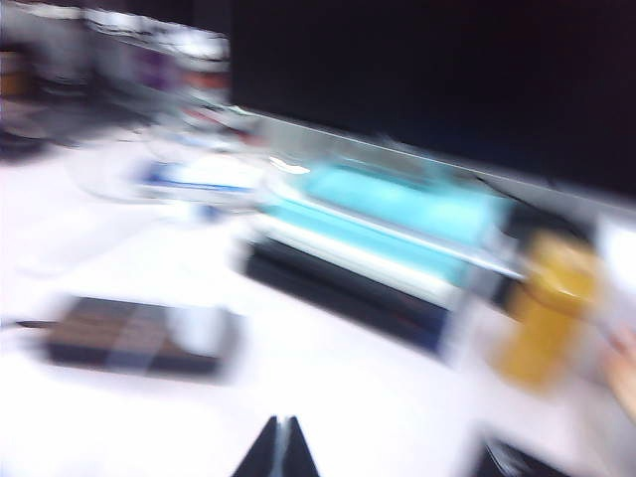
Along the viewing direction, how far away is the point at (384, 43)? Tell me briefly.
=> The z-distance from the camera to the point at (384, 43) is 461 millimetres.
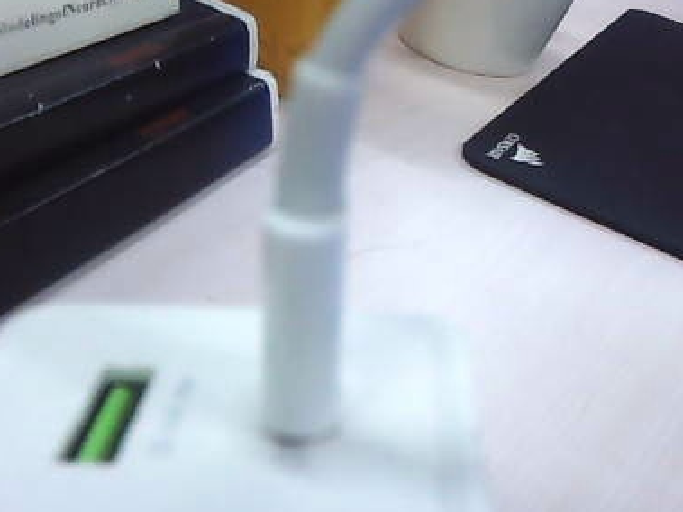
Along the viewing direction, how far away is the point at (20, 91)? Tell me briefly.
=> The z-distance from the camera to the point at (20, 91) is 220 millimetres.
